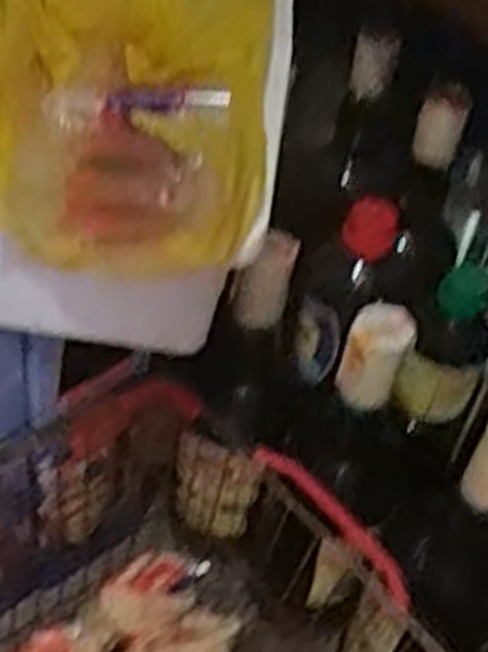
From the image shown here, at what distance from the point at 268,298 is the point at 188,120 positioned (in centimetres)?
17.8

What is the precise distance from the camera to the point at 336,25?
0.863 meters

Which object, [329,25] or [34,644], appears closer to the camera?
[34,644]

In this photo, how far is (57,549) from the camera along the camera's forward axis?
0.786 meters

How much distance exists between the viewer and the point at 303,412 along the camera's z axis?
2.486ft

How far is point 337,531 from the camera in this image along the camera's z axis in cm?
72.3

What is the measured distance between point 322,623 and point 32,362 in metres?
0.314

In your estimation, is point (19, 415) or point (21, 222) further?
point (19, 415)

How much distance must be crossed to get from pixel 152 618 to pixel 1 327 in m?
0.260

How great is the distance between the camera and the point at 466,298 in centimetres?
76.3

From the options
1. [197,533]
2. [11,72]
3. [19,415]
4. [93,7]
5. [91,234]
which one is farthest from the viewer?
[197,533]

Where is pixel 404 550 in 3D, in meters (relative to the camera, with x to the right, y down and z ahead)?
(0.118, 0.165, 0.772)

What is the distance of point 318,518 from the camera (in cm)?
72.5

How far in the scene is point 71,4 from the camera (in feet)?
1.882

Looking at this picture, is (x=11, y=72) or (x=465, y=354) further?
(x=465, y=354)

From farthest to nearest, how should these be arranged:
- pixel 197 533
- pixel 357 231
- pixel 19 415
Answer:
pixel 197 533 > pixel 357 231 > pixel 19 415

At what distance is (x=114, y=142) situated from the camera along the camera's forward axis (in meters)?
0.532

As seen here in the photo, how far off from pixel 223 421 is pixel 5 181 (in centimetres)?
30.9

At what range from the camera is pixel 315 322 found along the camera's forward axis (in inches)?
29.22

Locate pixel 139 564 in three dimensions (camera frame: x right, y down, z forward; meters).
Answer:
(-0.075, 0.172, 0.741)

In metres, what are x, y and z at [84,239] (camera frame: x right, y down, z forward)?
(-0.068, -0.037, 0.449)

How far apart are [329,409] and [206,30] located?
0.952 ft
